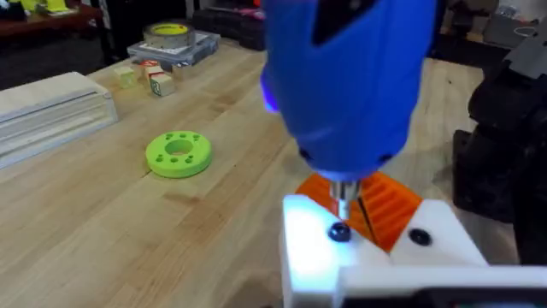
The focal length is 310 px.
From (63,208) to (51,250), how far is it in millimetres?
59

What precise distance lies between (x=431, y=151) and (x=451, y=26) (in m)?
1.58

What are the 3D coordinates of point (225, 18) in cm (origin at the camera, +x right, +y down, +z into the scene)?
(-12.2, -36.8, 82.6)

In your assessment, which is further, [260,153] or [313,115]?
[260,153]

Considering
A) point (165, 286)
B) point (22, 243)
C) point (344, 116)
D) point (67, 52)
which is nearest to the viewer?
point (344, 116)

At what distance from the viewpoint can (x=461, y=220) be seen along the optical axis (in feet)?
1.27

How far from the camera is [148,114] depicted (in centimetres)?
53.4

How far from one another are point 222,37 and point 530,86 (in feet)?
2.37

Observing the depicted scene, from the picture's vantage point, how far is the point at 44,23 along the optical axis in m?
1.23

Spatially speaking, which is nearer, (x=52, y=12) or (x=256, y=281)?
(x=256, y=281)

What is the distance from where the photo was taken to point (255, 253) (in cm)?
33.0

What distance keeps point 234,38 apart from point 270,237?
0.66 metres

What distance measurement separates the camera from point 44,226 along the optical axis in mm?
340

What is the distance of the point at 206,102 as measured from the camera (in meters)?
0.58

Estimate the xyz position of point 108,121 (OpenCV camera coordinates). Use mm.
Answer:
(-259, -57, 495)

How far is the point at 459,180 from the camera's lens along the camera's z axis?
431mm

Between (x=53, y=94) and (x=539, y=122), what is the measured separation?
0.64m

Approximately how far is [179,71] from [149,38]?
109mm

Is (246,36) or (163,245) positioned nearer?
(163,245)

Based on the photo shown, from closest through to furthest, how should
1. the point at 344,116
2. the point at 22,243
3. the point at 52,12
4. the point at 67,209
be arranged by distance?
the point at 344,116, the point at 22,243, the point at 67,209, the point at 52,12

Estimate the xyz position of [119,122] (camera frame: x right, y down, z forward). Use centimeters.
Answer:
(-24.7, -5.6, 50.7)

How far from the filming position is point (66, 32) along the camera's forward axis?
3353 millimetres

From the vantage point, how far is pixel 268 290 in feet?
0.98
